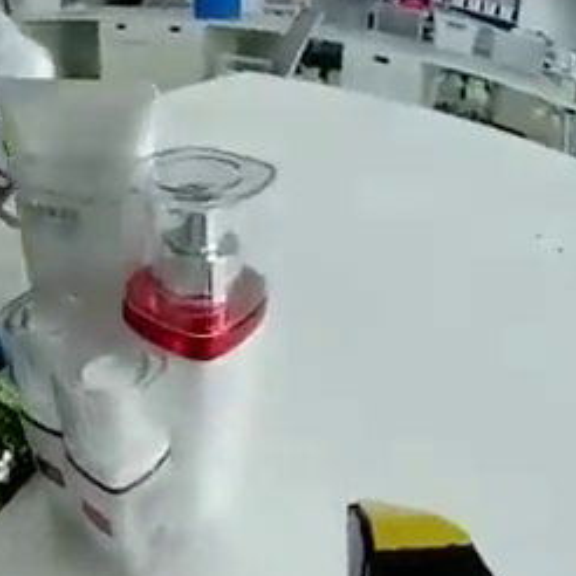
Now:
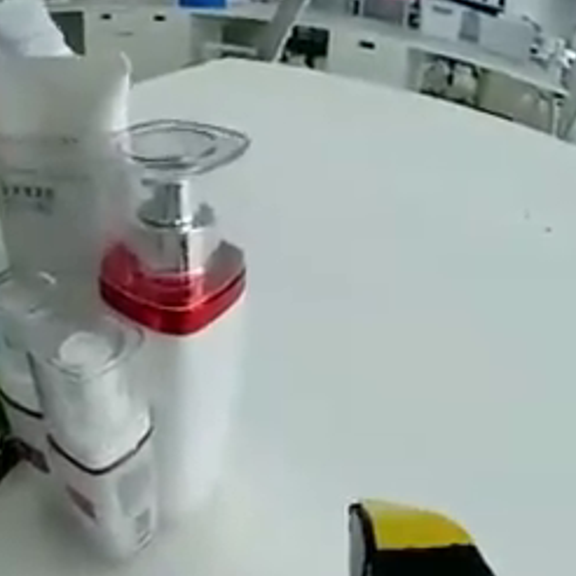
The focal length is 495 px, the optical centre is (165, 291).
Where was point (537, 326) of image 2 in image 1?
[547, 347]
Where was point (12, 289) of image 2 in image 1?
[35, 310]
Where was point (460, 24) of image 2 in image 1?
[473, 39]
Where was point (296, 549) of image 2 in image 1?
[306, 566]
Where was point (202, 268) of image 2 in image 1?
[225, 295]
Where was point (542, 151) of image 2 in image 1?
[555, 168]
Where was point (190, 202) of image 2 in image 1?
[215, 231]
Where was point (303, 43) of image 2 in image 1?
[317, 56]
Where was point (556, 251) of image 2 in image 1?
[567, 271]
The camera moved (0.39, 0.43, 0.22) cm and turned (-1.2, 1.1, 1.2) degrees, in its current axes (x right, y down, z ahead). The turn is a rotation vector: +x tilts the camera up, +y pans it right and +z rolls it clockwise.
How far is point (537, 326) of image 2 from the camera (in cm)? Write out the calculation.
Same point in image 1: (547, 347)
Lens distortion: too large to triangulate
Depth by eye: about 30.5 cm
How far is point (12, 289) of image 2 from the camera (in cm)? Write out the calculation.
Same point in image 1: (35, 310)
Lens distortion: small
Without the rotation = (35, 310) rotated by (1.2, -1.1, -1.2) degrees = (25, 303)
Shift in y = 303 - 289 = 14 px
Pixels from centre = 303 - 291 = 12 px
Depth = (focal length * move down - pixels from centre * move ahead) / shift = (495 * 0.43 - 12 * 0.22) / 14 = (212.85 - 2.64) / 14 = 210.21 / 14 = 15.0 cm
